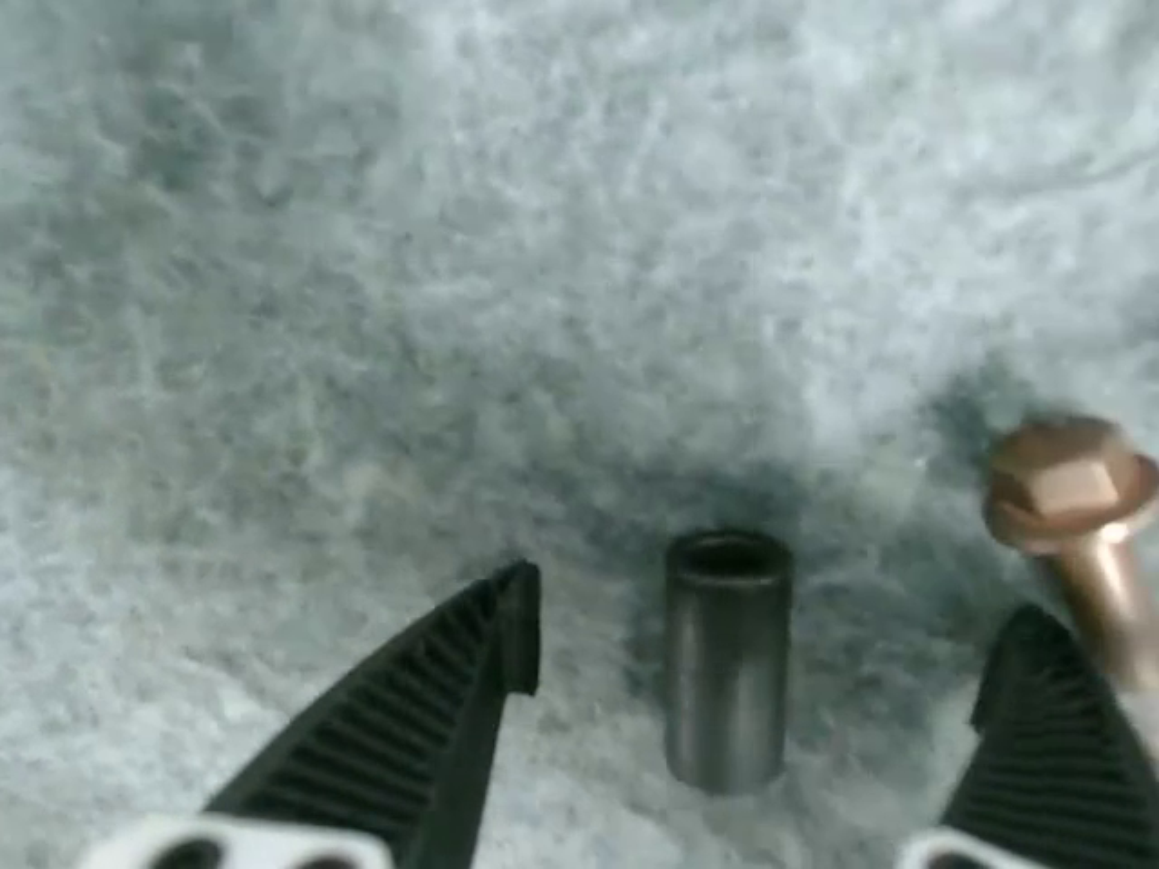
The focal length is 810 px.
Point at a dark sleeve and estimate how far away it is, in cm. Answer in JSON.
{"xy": [730, 658], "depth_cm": 11.4}
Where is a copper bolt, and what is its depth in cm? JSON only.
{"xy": [1083, 518], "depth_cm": 10.2}
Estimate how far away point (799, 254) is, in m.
0.107
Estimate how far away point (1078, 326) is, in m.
0.103
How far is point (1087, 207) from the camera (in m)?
0.099
